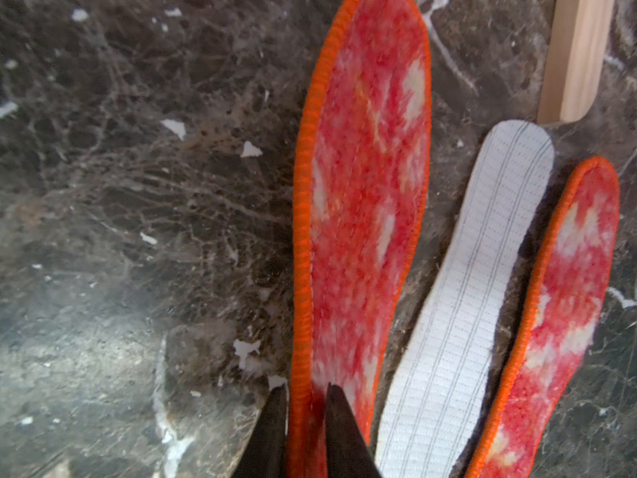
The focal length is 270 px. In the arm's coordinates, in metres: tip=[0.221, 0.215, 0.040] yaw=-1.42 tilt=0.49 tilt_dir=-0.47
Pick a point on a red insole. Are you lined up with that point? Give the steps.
Red insole: pixel (368, 186)
Going straight down, the gripper lands at: (304, 398)
Offset right in the picture ≈ 0.032 m
Offset up in the picture ≈ 0.074 m
Picture right, in the arm's axes = (cos(yaw), sin(yaw)) = (cos(-1.42), sin(-1.42)) = (0.150, -0.989)
Picture up, in the arm's axes = (-sin(yaw), cos(yaw)) = (0.989, 0.150)
Move = offset right · picture right + offset up · picture up = 0.032 · (0.150, -0.989) + 0.074 · (0.989, 0.150) = (0.078, -0.021) m
Goal = tip + move = (0.221, 0.215) + (0.078, -0.021) = (0.299, 0.194) m
Length of the move = √(0.078² + (-0.021)²) = 0.081 m
Lined up (within 0.02 m)? 0.081 ≥ 0.02, so no
